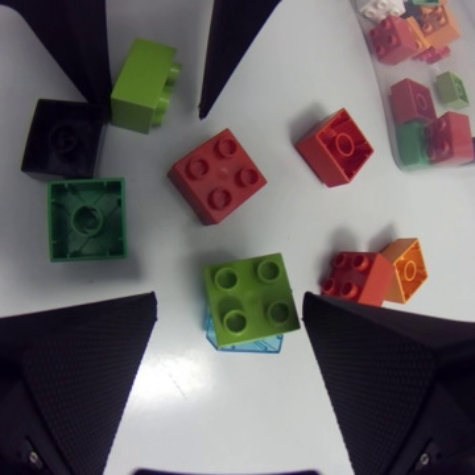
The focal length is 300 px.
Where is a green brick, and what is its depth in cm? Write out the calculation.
Pixel: (252, 297)
Edge pixels: (208, 308), (290, 289)
Apparent span = √((290 − 208)² + (308 − 289)²) = 84 px
Real span ≈ 3.1 cm
Depth = focal length × real span ÷ apparent span = 300 × 3.1 ÷ 84 = 11.1 cm
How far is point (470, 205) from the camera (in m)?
0.24
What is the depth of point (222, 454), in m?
0.14
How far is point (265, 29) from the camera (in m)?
0.17
